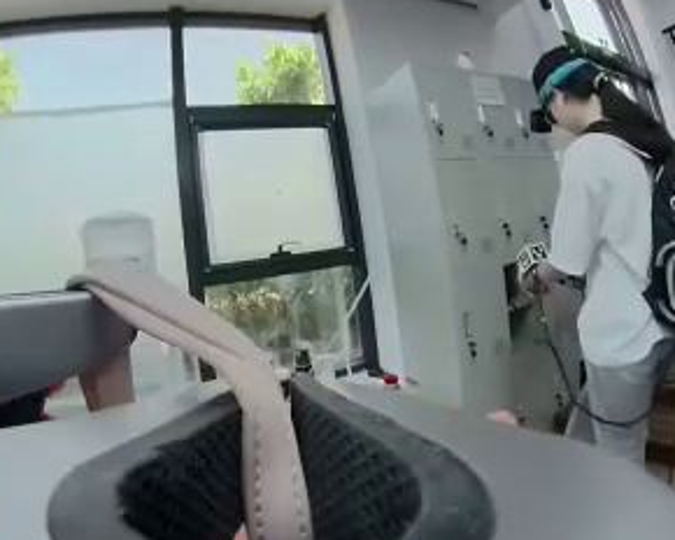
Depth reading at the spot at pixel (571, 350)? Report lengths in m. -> ~1.75 m
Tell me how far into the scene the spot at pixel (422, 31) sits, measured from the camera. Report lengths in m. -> ~1.94 m
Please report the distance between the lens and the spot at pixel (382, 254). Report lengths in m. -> ~1.86 m
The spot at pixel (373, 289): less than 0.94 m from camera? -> No
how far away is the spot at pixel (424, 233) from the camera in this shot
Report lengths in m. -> ~1.52 m
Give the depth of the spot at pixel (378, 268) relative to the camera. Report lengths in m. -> ~1.92 m
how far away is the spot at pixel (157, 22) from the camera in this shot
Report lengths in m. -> ~1.54 m
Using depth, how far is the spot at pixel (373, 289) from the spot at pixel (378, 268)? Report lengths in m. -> ~0.14 m
